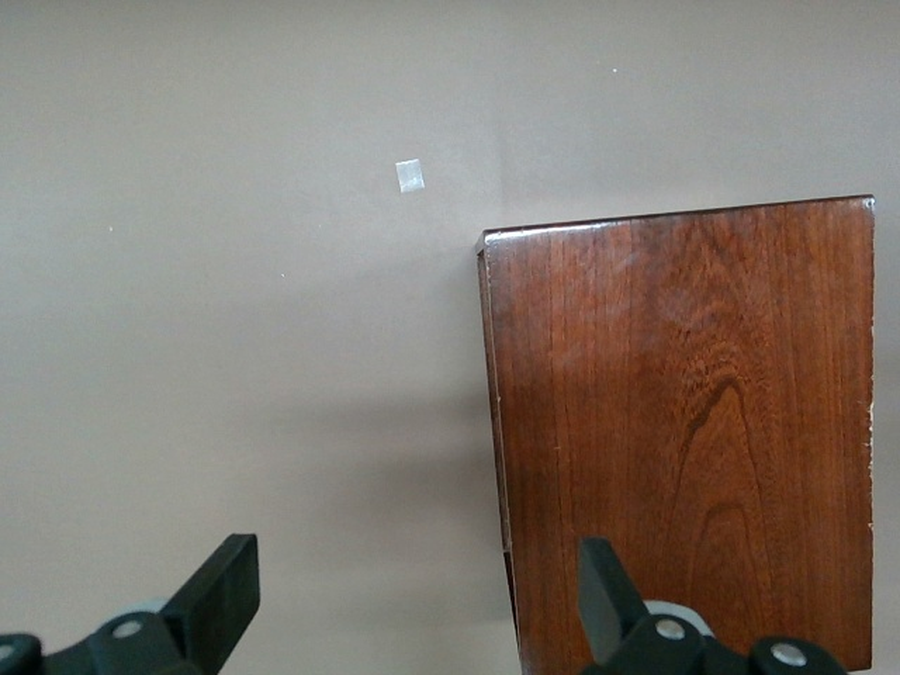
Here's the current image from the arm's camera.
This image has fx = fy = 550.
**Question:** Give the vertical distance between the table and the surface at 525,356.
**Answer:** ~20.9 cm.

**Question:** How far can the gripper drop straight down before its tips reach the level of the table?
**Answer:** ~41.1 cm.

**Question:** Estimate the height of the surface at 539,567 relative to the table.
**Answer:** ~20.9 cm.

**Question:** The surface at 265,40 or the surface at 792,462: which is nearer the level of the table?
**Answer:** The surface at 265,40.

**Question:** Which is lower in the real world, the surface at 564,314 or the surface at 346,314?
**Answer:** The surface at 346,314.

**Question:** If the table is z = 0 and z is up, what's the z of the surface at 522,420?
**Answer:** ~20.9 cm.

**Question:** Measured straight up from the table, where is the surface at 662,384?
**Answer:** ~20.9 cm.

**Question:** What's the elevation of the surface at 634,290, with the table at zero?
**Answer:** ~20.9 cm.

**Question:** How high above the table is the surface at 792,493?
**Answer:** ~21.0 cm.

